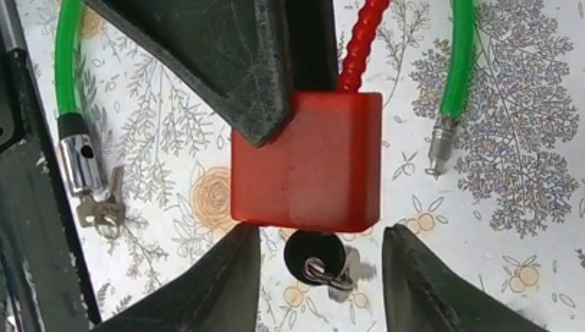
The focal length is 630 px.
### Hey, which is nearer the camera, pixel (x=530, y=207) or pixel (x=192, y=321)?
Pixel (x=192, y=321).

### What's farther from the viewpoint: pixel (x=211, y=214) or pixel (x=420, y=207)?
Pixel (x=211, y=214).

### I need to know if pixel (x=551, y=328) is closer than 80 centimeters to the camera. (Y/N)
Y.

